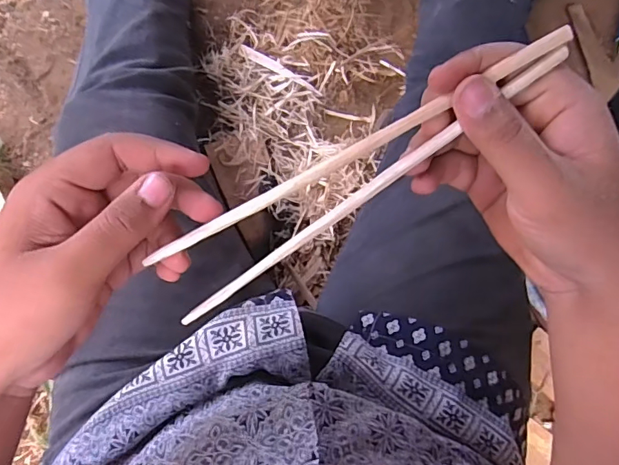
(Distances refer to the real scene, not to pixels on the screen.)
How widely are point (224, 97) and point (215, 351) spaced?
462 millimetres

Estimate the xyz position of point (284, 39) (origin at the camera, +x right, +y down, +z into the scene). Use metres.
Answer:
(-0.037, -0.294, 0.709)

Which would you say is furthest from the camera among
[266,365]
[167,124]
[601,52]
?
[601,52]

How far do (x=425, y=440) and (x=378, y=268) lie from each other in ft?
0.57

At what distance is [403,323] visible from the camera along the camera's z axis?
0.41 meters

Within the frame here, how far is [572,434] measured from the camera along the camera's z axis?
27.2 cm

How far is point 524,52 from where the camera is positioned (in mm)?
216

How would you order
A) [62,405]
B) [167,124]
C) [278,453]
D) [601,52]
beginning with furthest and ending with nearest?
[601,52]
[167,124]
[62,405]
[278,453]

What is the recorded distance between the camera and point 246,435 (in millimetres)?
282

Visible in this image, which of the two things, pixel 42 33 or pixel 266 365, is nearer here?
pixel 266 365

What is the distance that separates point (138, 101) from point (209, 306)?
14.50 inches

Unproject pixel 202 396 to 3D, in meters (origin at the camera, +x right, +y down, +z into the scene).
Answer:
(-0.082, 0.127, 0.358)

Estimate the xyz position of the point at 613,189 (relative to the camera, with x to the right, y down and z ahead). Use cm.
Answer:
(13.7, -1.9, 20.9)

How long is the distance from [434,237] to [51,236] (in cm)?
33.1

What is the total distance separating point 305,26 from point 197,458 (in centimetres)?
61.7

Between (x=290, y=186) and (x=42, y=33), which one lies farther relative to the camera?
(x=42, y=33)

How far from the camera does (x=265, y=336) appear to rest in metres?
0.35

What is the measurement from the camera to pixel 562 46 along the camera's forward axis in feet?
0.70

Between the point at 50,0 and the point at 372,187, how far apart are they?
0.93 meters

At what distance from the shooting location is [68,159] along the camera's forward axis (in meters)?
0.22

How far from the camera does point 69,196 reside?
0.728 feet

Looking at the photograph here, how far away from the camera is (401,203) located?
1.610ft

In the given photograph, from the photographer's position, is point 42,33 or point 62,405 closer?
point 62,405
